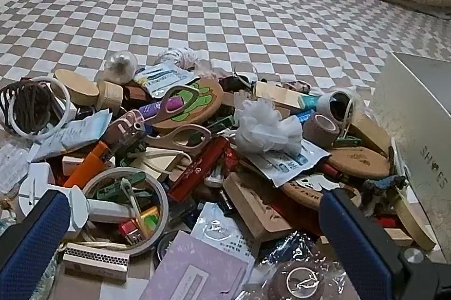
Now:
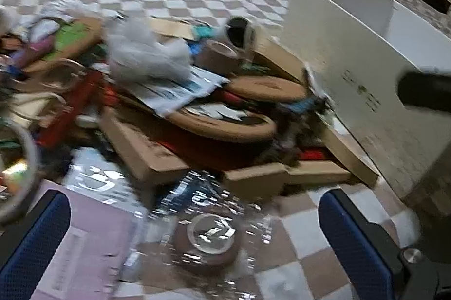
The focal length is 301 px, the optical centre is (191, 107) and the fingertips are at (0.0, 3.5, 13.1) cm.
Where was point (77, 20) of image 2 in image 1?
[198, 79]
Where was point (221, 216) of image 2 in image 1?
[311, 270]
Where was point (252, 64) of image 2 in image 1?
[346, 135]
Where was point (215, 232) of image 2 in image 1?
[306, 282]
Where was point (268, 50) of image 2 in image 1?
[362, 123]
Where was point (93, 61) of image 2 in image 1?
[219, 129]
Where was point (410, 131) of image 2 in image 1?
out of view
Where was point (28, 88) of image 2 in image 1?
[159, 144]
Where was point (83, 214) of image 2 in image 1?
[206, 259]
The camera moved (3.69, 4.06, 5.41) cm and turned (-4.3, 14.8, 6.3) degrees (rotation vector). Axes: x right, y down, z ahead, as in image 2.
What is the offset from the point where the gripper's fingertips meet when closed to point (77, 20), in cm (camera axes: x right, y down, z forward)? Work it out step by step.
Match in image 1: (198, 79)
Lens distortion: too large to triangulate
Estimated depth ~ 30.8 cm
Right of the camera ~ -12.8 cm
Down from the camera ~ -9.7 cm
From the fingertips = (right, down, depth) - fingertips = (-12.8, -9.7, 30.8) - (0.0, 3.5, 13.1) = (-12.8, -13.2, 17.7) cm
Would closing now pinch that exact spot? no
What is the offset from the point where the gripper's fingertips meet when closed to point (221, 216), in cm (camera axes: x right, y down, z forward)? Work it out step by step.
Match in image 1: (311, 270)
Lens distortion: too large to triangulate
Estimated depth ~ 20.5 cm
Right of the camera ~ 2.1 cm
Down from the camera ~ 7.8 cm
From the fingertips = (right, down, depth) - fingertips = (2.1, 7.8, 20.5) - (0.0, 3.5, 13.1) = (2.1, 4.3, 7.4) cm
Would closing now pinch that exact spot? no
